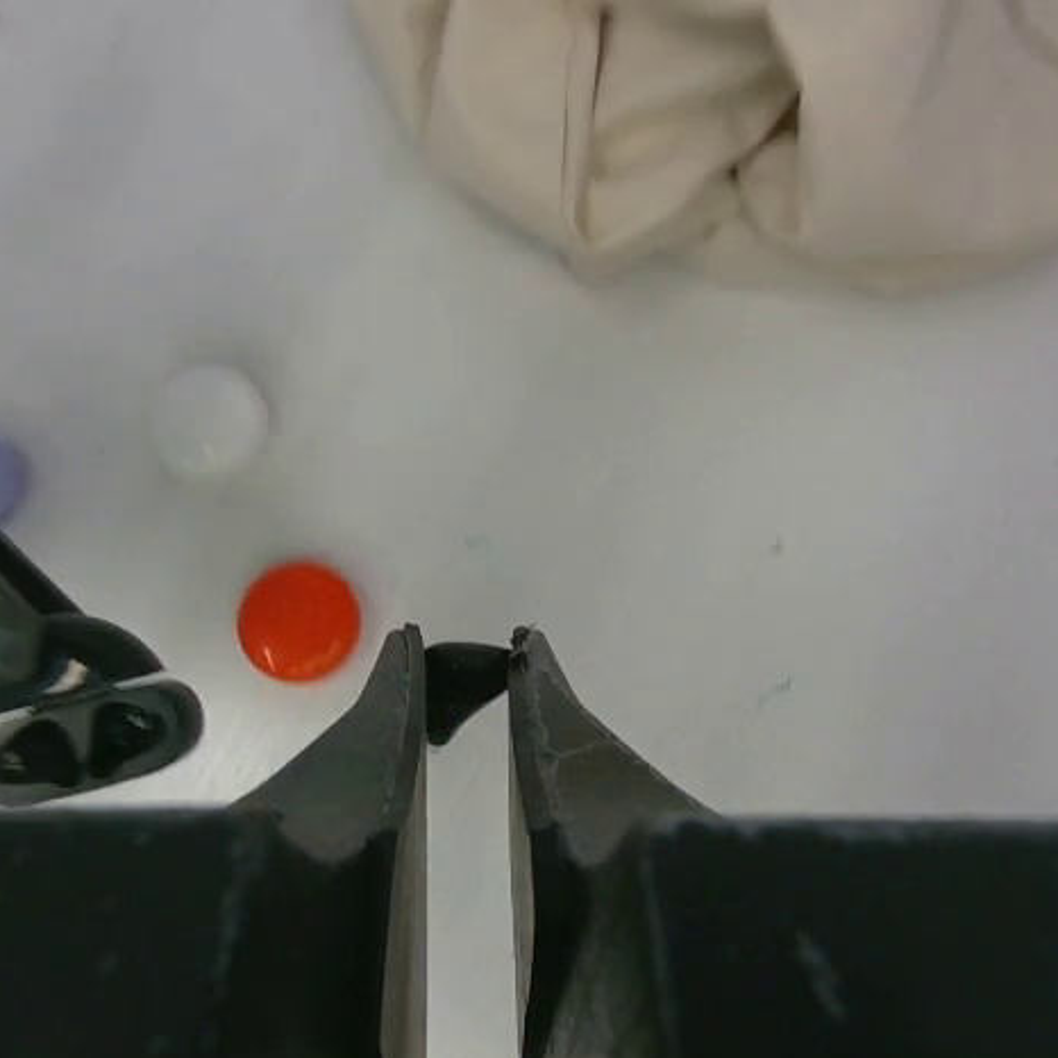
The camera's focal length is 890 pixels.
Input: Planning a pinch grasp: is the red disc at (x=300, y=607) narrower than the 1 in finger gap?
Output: no
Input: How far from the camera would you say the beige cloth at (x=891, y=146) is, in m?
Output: 0.289 m
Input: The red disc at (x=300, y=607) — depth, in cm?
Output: 34.5 cm
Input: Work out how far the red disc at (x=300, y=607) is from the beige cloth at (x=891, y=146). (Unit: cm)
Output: 26.3 cm
